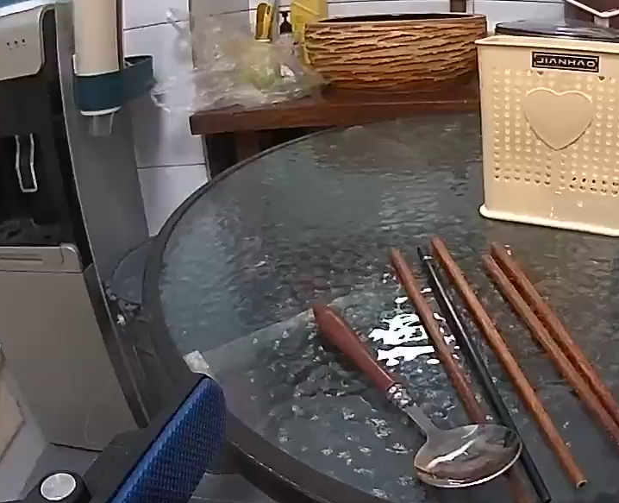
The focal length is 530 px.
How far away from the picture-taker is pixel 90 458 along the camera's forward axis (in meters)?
1.144

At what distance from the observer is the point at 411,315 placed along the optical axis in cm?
33.7

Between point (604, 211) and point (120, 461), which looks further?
point (604, 211)

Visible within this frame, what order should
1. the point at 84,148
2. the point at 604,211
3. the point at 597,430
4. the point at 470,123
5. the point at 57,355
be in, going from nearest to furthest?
the point at 597,430
the point at 604,211
the point at 470,123
the point at 84,148
the point at 57,355

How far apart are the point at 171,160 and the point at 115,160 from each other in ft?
0.426

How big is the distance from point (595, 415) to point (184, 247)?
0.364m

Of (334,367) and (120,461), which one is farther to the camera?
(334,367)

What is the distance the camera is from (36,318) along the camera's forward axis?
3.251ft

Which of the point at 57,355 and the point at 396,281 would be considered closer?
the point at 396,281

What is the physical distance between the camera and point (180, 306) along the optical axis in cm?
38.2

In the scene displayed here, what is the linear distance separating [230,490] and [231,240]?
2.522 ft

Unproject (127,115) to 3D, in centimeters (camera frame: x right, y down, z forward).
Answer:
(-39.9, -27.6, 105.7)

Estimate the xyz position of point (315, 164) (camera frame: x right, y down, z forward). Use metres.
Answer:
(0.007, -0.106, 0.647)

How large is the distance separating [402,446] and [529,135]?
0.918ft

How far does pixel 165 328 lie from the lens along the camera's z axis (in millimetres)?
359

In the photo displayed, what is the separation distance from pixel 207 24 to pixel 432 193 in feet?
2.317

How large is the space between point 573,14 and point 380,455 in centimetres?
116.8

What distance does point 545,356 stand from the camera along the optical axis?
0.277m

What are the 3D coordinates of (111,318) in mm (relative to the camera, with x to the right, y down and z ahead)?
(-397, 132, 993)

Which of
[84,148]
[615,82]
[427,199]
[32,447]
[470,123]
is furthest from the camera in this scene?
[32,447]

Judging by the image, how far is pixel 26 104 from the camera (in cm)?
79.8

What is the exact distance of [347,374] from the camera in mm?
295

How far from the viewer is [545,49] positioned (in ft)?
1.158
